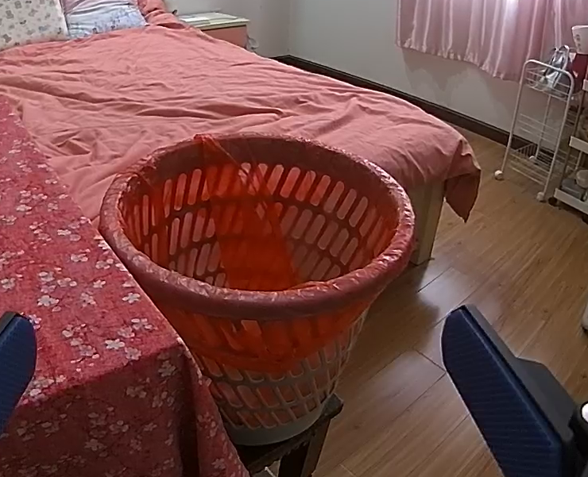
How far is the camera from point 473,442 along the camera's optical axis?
3.074ft

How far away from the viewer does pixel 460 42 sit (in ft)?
7.298

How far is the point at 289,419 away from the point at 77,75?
4.813 feet

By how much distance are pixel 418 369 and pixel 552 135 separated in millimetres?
1475

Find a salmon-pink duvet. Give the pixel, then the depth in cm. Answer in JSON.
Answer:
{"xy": [203, 87], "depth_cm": 138.5}

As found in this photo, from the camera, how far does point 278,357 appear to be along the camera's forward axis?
34.1 centimetres

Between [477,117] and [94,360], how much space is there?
247.3cm

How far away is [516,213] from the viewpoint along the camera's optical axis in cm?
174.3

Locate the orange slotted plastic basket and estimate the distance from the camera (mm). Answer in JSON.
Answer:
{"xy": [259, 246], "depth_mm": 558}

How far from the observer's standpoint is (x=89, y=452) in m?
0.244

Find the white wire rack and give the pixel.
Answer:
[541, 111]

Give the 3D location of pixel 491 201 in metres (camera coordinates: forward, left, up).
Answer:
(1.812, -0.775, 0.125)

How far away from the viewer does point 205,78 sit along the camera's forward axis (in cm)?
145.1

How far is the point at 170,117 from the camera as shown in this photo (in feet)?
3.877

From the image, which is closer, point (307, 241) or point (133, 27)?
point (307, 241)

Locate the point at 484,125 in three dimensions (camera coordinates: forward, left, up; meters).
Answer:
(2.359, -0.995, 0.558)

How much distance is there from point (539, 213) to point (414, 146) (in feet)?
3.018

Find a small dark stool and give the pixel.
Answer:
(283, 460)

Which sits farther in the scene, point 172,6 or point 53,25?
point 172,6

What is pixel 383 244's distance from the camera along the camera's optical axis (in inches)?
16.83

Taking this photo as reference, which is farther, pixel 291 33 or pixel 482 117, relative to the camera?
pixel 291 33
